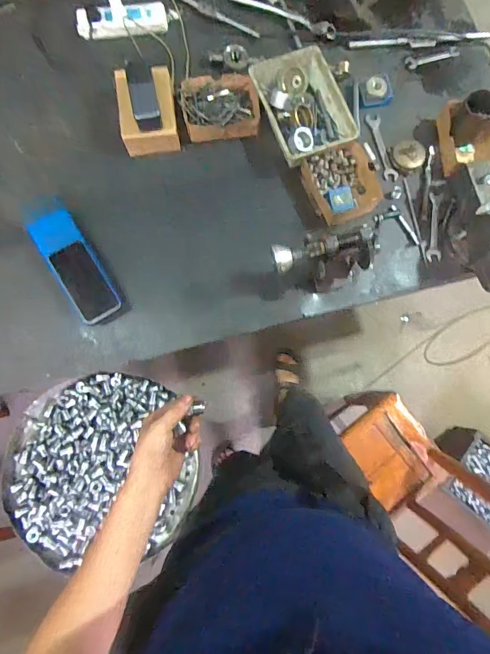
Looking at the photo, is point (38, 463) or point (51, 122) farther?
point (51, 122)

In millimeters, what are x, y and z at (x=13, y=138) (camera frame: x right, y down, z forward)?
(-558, -455, 933)

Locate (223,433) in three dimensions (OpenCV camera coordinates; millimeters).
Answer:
(-75, 397, 1354)

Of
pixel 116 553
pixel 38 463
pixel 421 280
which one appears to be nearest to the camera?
pixel 116 553

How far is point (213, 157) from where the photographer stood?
2.880 ft

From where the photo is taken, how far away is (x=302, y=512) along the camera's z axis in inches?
17.82

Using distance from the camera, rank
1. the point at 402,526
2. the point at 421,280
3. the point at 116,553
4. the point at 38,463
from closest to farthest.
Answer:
the point at 116,553, the point at 38,463, the point at 421,280, the point at 402,526

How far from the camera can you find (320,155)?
0.842 meters

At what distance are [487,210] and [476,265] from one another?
0.142 metres

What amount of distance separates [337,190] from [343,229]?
0.284 ft

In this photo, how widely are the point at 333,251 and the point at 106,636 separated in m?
0.607

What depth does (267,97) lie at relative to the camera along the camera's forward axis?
2.810 feet

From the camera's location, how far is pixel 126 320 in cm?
79.9

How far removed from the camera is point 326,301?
81.1 cm

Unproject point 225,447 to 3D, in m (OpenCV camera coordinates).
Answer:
(-0.067, 0.444, 1.339)

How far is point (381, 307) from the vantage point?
141.4 centimetres

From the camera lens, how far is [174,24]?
93.9 cm

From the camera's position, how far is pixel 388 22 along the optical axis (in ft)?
3.155

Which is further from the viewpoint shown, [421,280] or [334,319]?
[334,319]

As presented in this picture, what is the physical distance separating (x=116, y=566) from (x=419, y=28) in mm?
1317

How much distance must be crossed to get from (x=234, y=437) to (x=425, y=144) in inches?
42.91

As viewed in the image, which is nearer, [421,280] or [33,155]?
[421,280]

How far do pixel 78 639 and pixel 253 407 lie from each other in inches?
41.22
